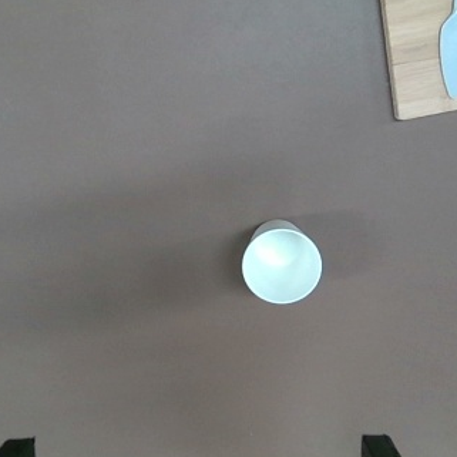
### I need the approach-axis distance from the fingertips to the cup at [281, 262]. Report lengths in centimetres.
Depth-wise, along the approach, the cup at [281, 262] lies in front of the fingers by 39.7 centimeters.

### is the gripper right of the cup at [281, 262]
no

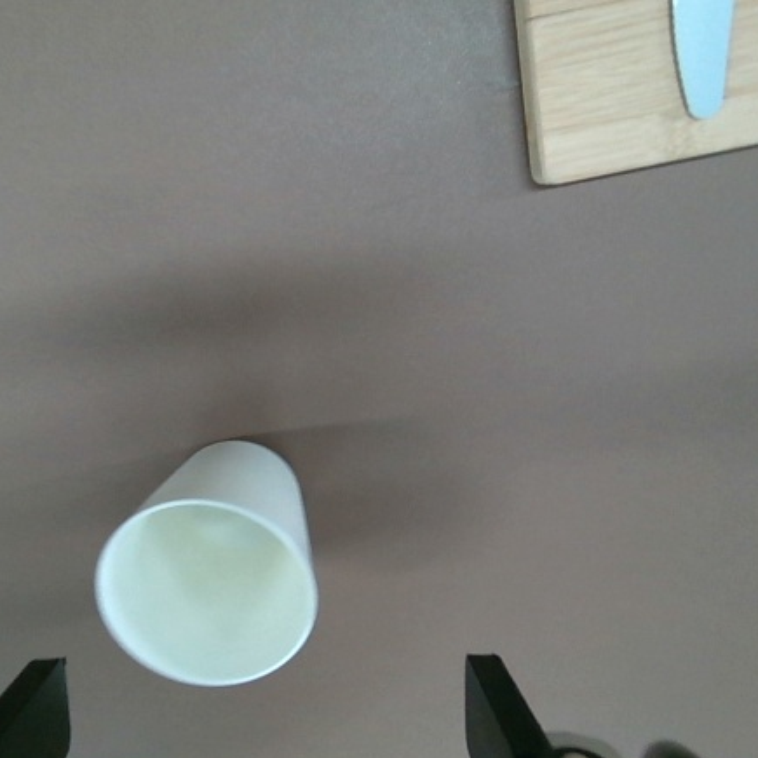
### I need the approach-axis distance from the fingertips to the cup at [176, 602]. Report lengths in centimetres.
Depth-wise, along the approach, the cup at [176, 602] lies in front of the fingers by 9.6 centimeters.

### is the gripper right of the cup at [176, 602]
yes

